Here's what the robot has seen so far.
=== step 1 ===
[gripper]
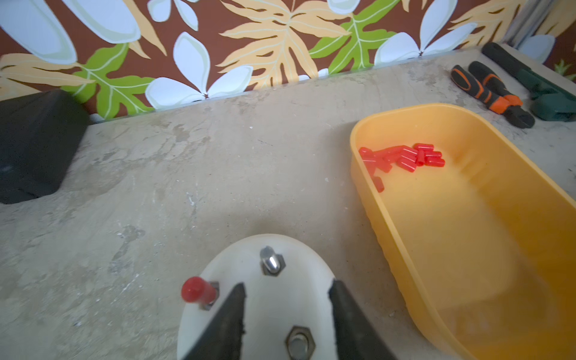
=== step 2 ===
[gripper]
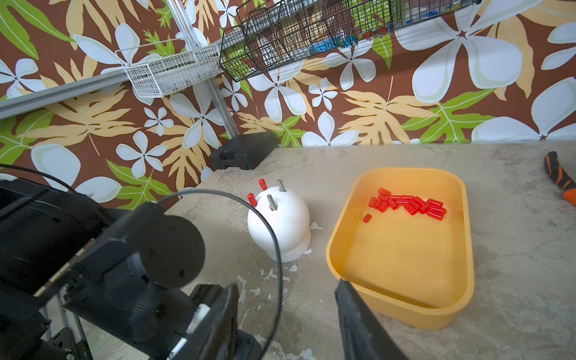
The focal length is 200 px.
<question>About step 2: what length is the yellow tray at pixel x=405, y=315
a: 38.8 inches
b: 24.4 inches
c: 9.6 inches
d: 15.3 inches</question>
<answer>c</answer>
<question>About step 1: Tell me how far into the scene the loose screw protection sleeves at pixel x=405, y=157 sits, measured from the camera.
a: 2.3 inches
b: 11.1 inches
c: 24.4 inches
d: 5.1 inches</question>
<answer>b</answer>
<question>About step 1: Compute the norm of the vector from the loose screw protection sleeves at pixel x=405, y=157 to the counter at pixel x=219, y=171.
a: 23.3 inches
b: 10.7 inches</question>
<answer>b</answer>
